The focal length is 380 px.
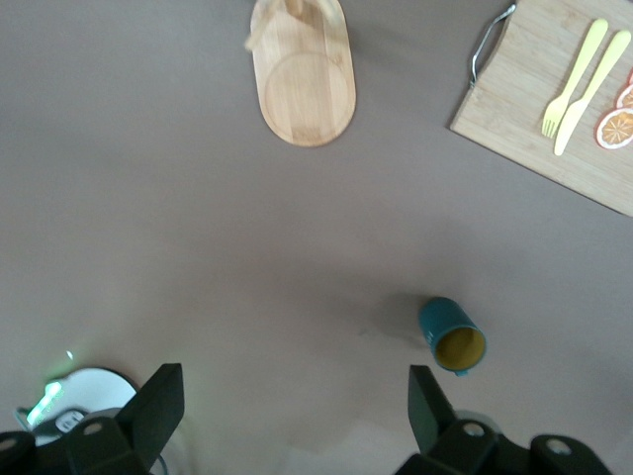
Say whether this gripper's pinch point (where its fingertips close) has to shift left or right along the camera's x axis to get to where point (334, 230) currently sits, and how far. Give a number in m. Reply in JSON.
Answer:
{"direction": "right", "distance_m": 0.035}

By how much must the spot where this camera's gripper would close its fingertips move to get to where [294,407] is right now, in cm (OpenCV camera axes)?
(-3.7, 24.8, 55.4)

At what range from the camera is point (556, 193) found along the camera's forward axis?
1.982 ft

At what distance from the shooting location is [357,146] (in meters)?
0.578

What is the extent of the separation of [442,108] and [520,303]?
14.20 inches

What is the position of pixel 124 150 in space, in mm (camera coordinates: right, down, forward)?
(-295, -137, 574)

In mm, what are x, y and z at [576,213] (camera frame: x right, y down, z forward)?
(415, -46, 614)

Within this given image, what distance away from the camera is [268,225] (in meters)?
0.613

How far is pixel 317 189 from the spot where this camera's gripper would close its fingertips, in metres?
0.456

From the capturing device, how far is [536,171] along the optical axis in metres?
0.582

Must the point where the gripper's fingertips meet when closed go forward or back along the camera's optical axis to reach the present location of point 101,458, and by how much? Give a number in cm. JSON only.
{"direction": "back", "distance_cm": 7.6}

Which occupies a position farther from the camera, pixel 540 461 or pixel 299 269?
pixel 299 269

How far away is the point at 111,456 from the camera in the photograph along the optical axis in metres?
0.089

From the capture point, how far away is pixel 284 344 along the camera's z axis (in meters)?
0.678

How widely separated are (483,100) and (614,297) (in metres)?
0.425

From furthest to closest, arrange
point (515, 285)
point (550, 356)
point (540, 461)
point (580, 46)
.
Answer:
point (550, 356) > point (515, 285) > point (580, 46) > point (540, 461)

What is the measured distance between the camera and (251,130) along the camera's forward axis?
0.568 meters

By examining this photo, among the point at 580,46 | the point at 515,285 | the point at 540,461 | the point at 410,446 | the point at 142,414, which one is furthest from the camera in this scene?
the point at 410,446

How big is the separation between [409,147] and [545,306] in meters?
0.372

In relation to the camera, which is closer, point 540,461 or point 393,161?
point 540,461

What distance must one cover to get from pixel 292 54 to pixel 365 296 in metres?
0.391

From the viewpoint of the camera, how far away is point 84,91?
0.549m

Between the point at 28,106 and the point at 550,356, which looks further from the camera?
the point at 550,356

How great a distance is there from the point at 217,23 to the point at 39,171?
35.2cm

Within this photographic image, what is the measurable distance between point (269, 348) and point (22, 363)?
17.49 inches

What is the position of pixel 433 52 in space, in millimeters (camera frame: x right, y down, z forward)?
(162, -268, 541)

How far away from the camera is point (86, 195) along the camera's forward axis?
1.947ft
